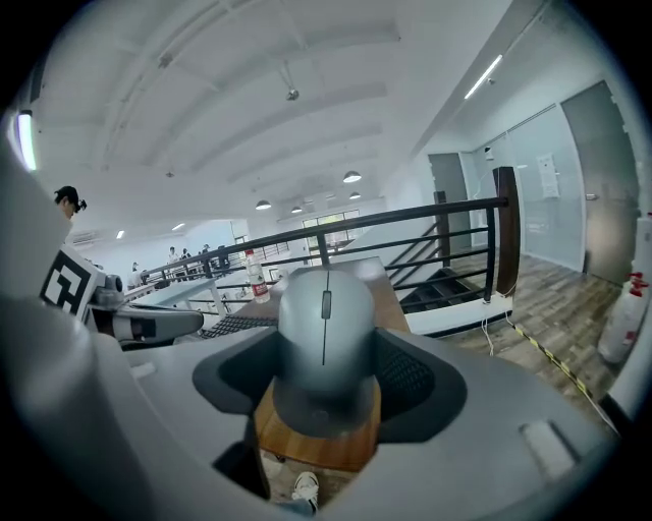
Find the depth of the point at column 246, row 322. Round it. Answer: around 43 cm
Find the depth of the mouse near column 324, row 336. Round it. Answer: around 8 cm
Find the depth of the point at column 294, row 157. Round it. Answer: around 441 cm
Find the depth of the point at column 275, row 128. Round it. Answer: around 300 cm
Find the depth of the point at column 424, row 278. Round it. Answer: around 239 cm
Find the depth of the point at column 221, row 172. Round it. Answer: around 407 cm
